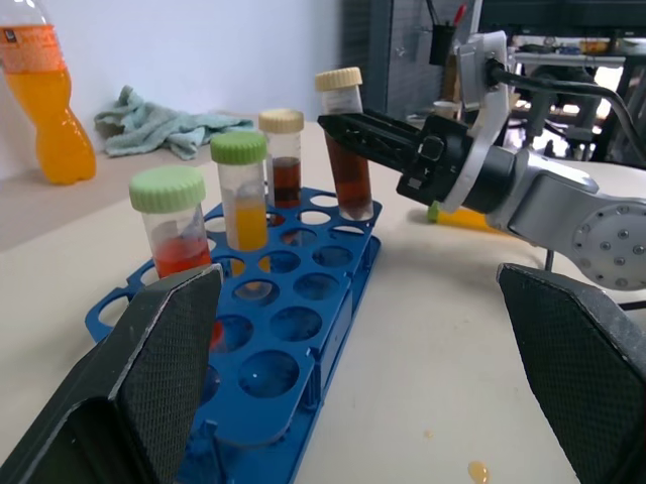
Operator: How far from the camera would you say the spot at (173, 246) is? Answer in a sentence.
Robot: That's 195 millimeters.
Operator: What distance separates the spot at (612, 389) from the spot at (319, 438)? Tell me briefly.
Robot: Roughly 162 millimeters.
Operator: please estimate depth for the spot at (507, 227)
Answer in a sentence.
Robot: The spot at (507, 227) sits about 288 millimeters away.
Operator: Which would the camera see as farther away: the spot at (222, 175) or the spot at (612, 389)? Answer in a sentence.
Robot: That's the spot at (222, 175).
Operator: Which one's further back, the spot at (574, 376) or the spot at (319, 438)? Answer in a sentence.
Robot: The spot at (319, 438), it's more distant.
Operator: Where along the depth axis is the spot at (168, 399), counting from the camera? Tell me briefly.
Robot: Approximately 69 millimeters.
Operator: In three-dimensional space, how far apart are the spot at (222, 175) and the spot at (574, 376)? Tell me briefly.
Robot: About 216 millimeters, straight-line.
